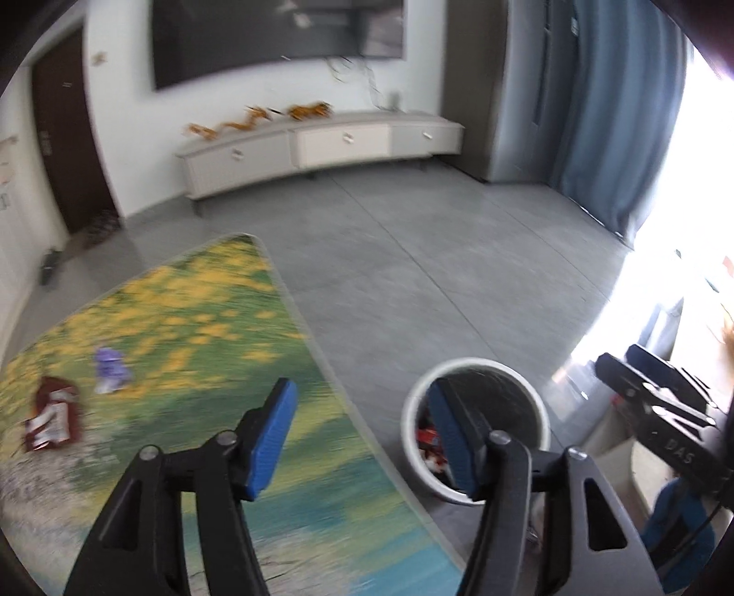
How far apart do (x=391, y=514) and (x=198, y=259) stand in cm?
35.7

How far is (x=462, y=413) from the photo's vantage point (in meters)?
0.086

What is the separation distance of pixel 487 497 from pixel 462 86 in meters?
2.218

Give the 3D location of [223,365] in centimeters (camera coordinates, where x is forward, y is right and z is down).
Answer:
(21.9, -12.1, 4.9)

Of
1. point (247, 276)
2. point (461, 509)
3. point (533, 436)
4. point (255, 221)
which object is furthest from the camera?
point (255, 221)

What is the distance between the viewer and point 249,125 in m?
1.273

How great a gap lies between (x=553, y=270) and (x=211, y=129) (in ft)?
6.508

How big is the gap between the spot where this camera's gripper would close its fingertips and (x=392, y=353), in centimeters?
65.9

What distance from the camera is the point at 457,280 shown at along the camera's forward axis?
0.997 metres

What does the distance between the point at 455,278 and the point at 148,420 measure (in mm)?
1006

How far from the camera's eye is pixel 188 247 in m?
1.154

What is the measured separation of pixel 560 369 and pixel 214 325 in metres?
0.932

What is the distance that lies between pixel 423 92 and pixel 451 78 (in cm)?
24.7

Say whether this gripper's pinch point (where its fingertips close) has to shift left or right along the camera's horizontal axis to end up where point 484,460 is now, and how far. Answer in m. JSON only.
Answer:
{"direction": "right", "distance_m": 0.035}

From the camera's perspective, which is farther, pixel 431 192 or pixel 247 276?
pixel 431 192

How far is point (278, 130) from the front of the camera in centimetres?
123.1

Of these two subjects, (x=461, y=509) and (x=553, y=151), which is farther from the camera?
(x=553, y=151)

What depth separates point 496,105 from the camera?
4.180 ft

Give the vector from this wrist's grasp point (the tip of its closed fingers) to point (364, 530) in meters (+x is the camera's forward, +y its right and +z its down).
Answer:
(0.006, 0.001, 0.104)

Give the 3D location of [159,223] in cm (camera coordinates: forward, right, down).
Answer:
(135.6, -126.0, -52.7)

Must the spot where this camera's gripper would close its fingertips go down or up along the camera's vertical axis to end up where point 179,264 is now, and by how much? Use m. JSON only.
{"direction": "up", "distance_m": 0.096}

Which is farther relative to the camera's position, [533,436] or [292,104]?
[292,104]

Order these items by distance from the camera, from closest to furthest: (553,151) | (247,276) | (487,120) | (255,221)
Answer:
(247,276), (255,221), (487,120), (553,151)

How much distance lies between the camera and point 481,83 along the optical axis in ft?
4.166

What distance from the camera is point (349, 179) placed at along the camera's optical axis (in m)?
1.646

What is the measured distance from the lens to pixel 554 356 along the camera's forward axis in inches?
30.03

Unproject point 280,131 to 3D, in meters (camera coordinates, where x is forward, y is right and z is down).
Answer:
(1.237, -0.442, -0.945)
